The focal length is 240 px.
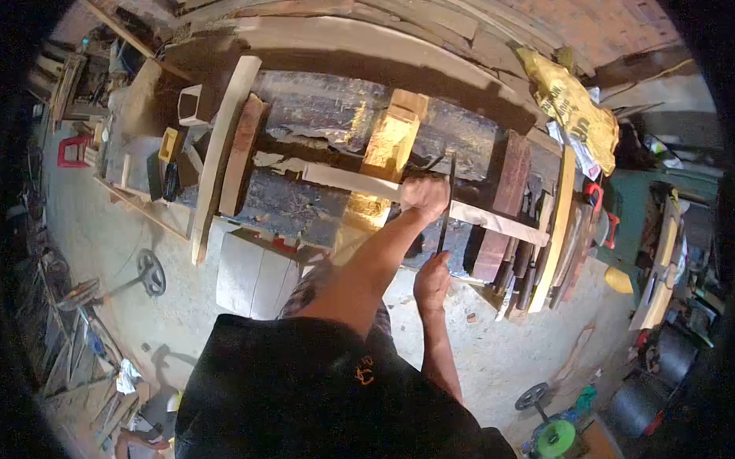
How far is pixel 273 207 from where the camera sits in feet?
1.758

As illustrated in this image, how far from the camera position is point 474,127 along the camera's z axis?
484 millimetres

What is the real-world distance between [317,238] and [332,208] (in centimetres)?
7.8

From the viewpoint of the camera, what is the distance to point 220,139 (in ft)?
1.531

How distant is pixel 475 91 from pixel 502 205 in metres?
0.551

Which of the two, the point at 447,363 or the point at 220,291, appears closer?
the point at 447,363

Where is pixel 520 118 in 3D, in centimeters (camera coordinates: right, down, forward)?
(62.5, -45.5, 76.3)

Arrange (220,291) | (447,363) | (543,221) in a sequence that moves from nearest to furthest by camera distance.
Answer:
1. (447,363)
2. (543,221)
3. (220,291)

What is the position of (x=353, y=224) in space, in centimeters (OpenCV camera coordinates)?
(-2.9, -0.9, 49.6)

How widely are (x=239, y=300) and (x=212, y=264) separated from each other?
770 millimetres

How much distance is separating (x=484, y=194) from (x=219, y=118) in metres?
0.655

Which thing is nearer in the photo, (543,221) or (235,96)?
(235,96)

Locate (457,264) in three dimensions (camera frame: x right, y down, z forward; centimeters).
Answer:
(21.7, 8.4, 55.2)

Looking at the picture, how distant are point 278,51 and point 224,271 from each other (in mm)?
848

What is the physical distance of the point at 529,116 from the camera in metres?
0.765

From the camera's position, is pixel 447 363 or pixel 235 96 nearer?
pixel 447 363

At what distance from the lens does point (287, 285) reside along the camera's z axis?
0.719 metres

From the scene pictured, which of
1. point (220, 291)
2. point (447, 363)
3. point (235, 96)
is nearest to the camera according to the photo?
point (447, 363)

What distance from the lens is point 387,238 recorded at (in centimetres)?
35.2

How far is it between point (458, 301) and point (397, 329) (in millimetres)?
390

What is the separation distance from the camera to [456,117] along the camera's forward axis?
481 mm

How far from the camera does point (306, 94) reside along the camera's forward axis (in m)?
0.479

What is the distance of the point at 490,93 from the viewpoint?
29.18 inches
